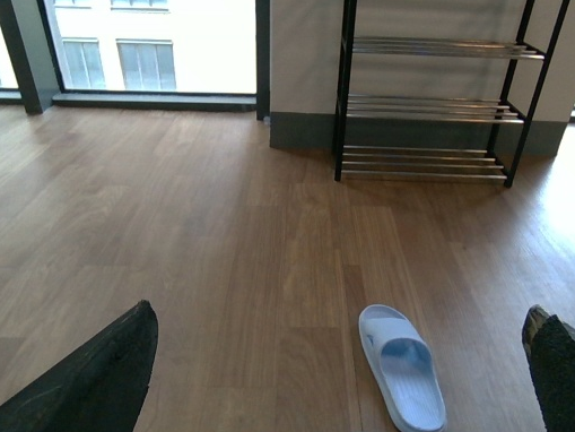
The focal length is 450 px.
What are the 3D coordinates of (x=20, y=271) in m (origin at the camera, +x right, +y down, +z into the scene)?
(-0.539, 0.113, 0.914)

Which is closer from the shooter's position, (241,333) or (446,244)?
(241,333)

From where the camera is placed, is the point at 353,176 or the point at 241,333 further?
the point at 353,176

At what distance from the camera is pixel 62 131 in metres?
1.609

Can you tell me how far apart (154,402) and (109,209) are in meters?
0.613

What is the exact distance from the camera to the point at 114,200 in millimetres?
1176

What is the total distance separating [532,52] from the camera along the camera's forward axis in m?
1.163

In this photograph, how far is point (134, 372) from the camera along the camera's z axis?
3.50 inches

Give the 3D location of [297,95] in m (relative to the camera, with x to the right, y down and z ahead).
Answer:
(0.033, -0.378, 1.425)

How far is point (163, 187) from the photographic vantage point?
4.071ft

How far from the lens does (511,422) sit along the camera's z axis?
0.636 meters

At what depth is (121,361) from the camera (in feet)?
0.272

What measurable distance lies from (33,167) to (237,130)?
26.12 inches

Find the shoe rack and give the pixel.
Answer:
(432,69)

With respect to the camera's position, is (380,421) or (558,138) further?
(558,138)

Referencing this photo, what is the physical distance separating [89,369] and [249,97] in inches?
73.56

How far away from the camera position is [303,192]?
121.8cm

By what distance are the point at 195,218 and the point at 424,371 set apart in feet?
2.105
